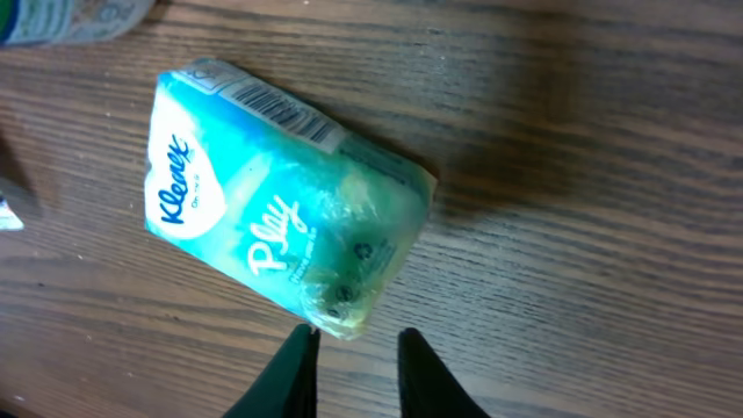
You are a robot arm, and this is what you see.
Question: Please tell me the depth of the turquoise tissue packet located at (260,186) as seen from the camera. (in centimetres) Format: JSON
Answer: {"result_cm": 9.2}

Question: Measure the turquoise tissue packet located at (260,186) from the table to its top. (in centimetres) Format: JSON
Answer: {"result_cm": 3.0}

